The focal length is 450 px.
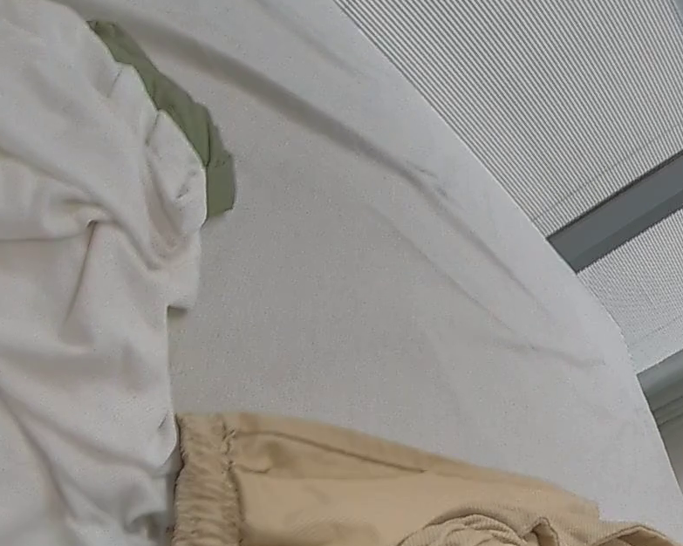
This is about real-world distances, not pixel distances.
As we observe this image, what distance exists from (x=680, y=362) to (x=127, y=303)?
189.8 cm

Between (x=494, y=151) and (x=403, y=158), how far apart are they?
2.317ft

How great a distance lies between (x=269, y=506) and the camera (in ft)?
0.65

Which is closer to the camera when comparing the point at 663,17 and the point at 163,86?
the point at 163,86

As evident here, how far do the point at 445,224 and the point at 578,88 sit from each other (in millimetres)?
817

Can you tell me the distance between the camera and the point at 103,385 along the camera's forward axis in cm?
17.8

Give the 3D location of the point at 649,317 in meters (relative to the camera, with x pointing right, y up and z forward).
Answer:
(1.142, -0.138, 1.426)

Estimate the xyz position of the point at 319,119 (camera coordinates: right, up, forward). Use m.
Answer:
(-0.029, 0.171, 0.517)

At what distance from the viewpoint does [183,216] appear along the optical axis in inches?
9.93

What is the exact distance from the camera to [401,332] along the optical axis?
15.62 inches

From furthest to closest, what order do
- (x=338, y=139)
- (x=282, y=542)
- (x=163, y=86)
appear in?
1. (x=338, y=139)
2. (x=163, y=86)
3. (x=282, y=542)

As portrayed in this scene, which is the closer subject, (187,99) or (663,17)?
(187,99)

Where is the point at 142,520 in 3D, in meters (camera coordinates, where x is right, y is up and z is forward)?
(-0.085, -0.092, 0.166)

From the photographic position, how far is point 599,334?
1052 mm

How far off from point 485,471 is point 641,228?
121.1 cm

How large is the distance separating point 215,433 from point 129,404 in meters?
0.05

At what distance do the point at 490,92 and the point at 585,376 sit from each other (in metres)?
0.80

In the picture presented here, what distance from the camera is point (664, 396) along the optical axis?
148.9 centimetres

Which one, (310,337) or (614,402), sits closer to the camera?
(310,337)

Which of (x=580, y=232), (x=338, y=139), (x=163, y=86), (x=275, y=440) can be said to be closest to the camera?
(x=275, y=440)

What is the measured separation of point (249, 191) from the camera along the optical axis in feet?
1.20

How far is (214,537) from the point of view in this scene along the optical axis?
167mm

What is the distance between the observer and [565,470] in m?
0.46
